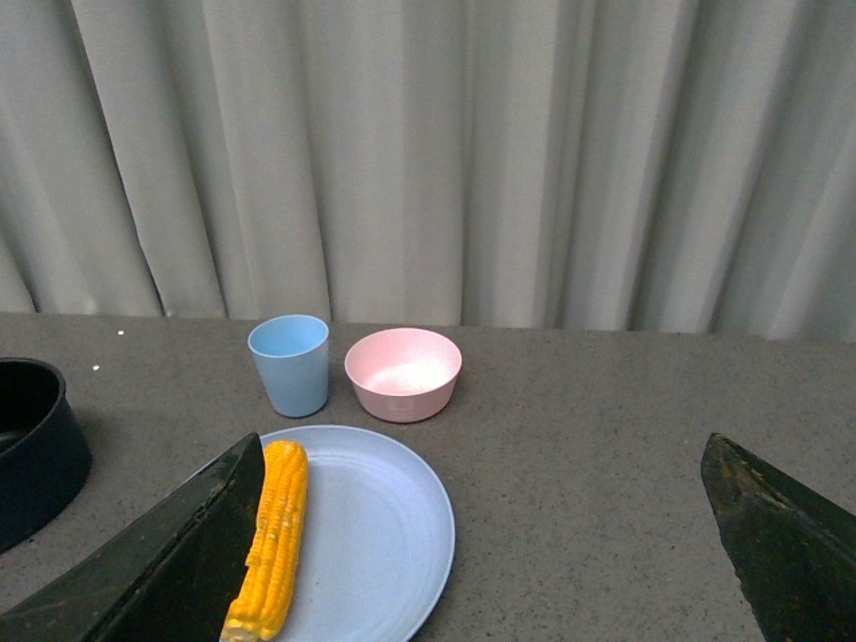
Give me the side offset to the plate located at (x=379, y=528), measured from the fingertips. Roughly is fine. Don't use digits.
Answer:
five centimetres left
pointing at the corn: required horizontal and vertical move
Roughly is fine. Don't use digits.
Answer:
eleven centimetres left, then twenty-four centimetres down
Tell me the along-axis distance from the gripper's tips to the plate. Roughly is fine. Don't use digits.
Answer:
twenty centimetres
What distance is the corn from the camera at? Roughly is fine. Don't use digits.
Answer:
thirty-two centimetres
